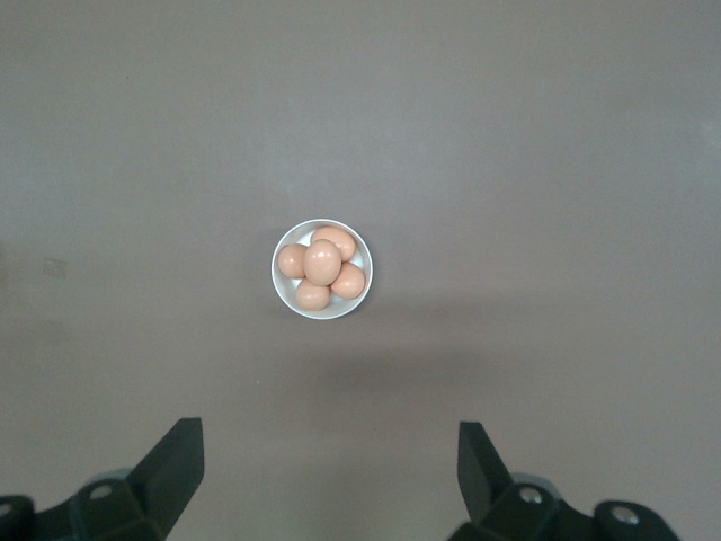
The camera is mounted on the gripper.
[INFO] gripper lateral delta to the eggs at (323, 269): 3.1 centimetres left
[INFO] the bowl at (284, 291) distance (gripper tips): 37.4 centimetres
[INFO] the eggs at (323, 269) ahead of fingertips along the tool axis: 34.6 centimetres
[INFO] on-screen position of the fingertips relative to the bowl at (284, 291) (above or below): below
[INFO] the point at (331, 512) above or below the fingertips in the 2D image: below
